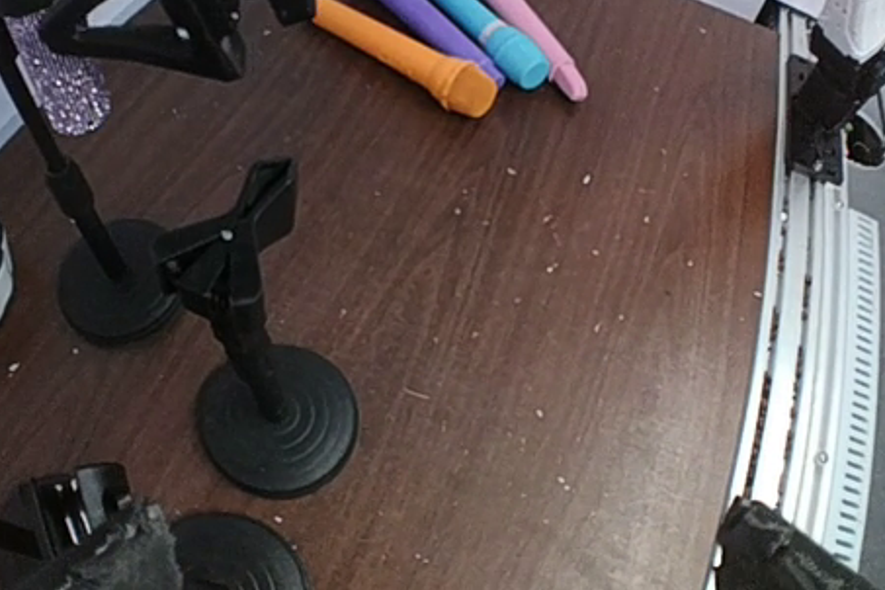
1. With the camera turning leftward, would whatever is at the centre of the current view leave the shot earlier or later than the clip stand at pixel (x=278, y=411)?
earlier
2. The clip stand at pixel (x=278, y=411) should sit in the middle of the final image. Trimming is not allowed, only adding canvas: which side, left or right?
left
